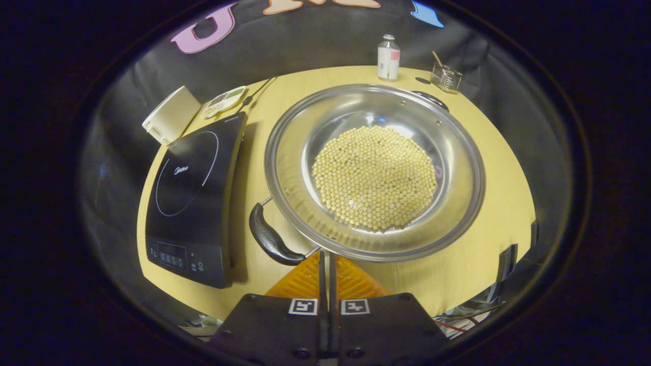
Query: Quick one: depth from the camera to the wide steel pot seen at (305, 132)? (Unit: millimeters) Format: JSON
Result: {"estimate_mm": 221}
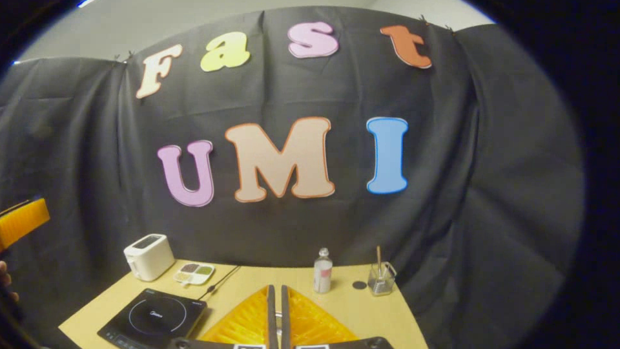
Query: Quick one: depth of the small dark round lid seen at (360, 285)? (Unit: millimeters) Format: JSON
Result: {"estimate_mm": 671}
